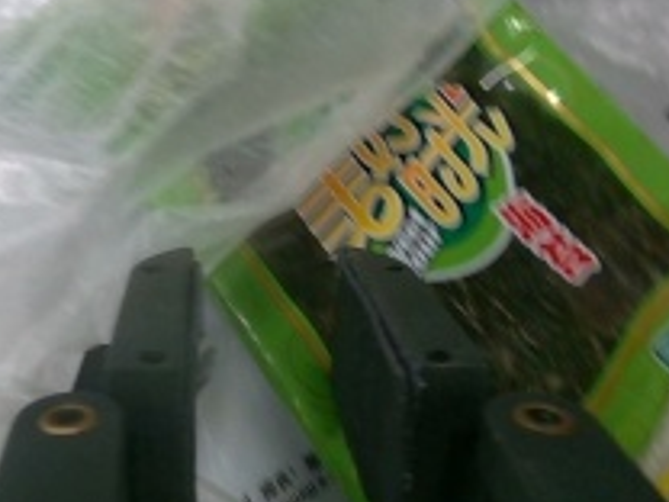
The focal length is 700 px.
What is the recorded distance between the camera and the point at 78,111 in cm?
11.5

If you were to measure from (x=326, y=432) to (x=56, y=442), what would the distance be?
4.5 centimetres

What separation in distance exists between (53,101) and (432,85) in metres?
0.073

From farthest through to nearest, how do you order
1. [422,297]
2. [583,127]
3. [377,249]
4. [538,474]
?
[583,127] > [377,249] > [422,297] > [538,474]

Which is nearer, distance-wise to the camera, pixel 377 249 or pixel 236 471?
pixel 236 471

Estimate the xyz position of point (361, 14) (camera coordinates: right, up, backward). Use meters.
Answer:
(0.005, 0.048, -0.146)

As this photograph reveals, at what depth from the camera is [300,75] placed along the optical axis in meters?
0.135

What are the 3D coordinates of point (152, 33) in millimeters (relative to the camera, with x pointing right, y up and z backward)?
(-34, 41, -128)

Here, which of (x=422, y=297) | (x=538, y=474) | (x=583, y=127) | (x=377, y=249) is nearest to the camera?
(x=538, y=474)

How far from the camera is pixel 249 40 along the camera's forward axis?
134 millimetres

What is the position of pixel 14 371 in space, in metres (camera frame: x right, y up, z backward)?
(-0.044, -0.017, -0.089)

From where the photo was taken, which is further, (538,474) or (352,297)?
(352,297)

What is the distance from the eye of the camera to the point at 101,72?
120 millimetres

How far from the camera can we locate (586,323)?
0.119m

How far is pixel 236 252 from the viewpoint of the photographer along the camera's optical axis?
0.111 metres

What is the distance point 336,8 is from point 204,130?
0.044 m

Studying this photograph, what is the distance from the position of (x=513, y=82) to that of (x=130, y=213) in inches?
3.24

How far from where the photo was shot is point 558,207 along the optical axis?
13.3cm

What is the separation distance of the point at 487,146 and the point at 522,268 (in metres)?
0.026

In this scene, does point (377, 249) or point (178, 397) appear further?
point (377, 249)

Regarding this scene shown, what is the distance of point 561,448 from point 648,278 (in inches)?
2.70

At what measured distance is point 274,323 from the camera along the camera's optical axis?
0.106 meters

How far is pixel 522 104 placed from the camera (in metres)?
0.145
